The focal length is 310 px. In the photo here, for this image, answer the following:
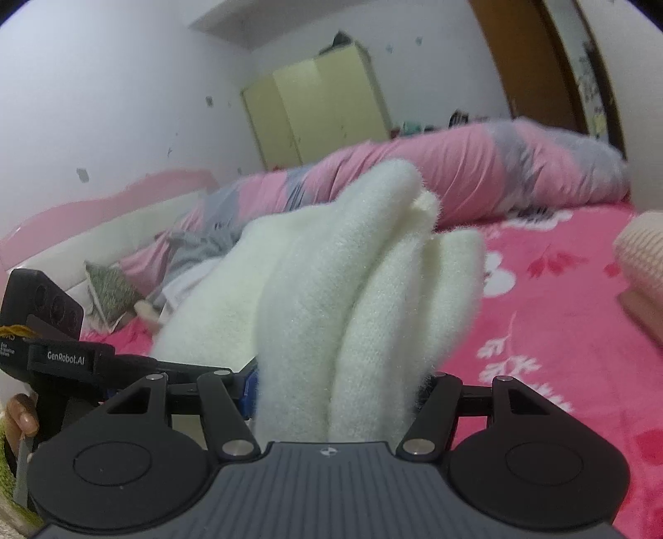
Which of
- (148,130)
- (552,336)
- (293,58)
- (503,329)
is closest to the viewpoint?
(552,336)

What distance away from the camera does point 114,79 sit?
113.8 centimetres

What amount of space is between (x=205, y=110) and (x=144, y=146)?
2.210 ft

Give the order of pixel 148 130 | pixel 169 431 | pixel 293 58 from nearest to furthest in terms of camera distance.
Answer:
pixel 169 431 → pixel 148 130 → pixel 293 58

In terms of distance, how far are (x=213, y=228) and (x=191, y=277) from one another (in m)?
0.225

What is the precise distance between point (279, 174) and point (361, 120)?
1462 mm

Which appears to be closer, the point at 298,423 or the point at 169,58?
the point at 298,423

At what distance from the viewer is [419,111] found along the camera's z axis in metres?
2.154

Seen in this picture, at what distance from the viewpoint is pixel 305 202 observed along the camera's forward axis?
0.823m

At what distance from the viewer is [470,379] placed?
1.051 ft

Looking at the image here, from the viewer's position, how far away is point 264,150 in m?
2.338

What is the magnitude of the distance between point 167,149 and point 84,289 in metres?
1.009

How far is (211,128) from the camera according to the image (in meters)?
1.889

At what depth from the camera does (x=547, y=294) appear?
412 mm

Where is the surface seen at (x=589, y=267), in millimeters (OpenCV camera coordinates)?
(485, -34, 423)

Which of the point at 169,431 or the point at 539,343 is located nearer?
the point at 169,431

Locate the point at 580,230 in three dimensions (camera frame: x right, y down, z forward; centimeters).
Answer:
(61.5, -13.5, 56.1)

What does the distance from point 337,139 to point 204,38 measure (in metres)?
1.471

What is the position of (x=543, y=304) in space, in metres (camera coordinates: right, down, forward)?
(0.331, 0.029, 0.395)

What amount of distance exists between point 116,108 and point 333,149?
1.539 metres

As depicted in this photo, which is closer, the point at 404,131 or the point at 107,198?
the point at 107,198

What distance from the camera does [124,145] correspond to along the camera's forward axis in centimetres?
126.4

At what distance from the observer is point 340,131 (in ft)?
6.868
